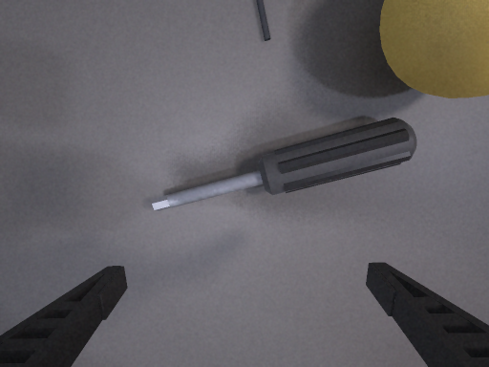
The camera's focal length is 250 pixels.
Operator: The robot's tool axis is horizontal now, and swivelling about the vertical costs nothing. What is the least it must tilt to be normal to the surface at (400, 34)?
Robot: 12°
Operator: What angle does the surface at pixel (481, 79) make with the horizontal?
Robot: 64°
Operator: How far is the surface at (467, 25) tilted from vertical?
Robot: 40°
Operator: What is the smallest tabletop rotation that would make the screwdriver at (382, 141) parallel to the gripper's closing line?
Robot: 15°
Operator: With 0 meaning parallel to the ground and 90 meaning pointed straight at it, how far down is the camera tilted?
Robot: 76°
